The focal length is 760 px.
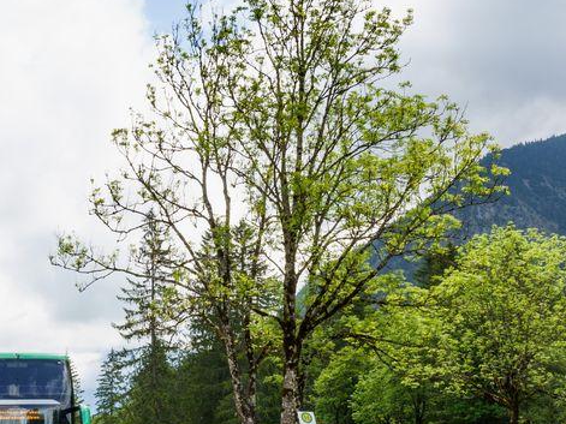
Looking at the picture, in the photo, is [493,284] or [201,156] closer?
[201,156]

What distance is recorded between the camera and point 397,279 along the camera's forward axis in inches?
892

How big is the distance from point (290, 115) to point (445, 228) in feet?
17.9

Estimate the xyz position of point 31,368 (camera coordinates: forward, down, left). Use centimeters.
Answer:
(1846, 383, 615)

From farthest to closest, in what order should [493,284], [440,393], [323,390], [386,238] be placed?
[323,390] > [440,393] > [493,284] > [386,238]

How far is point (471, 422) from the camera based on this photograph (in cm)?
6938

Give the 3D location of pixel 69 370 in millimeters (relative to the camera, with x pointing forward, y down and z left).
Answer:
(19127, 4026, 5426)

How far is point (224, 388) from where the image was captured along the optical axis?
65481 millimetres

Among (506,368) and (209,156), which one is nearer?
(209,156)

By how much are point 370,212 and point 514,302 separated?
23841mm

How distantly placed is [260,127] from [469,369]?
21600 mm

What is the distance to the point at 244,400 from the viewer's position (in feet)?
79.8

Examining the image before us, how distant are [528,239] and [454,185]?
27.3 meters

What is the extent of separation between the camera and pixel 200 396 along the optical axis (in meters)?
66.7

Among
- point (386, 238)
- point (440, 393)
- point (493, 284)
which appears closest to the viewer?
point (386, 238)

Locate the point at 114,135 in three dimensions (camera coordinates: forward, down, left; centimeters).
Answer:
(2465, -246, 542)

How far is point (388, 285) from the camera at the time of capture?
2213 centimetres

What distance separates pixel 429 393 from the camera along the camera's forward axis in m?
66.3

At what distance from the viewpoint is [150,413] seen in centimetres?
6785

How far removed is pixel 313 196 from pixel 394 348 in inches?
214

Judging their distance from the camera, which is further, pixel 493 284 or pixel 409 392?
pixel 409 392

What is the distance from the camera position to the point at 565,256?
45659 millimetres

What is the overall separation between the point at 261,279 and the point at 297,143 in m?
4.20
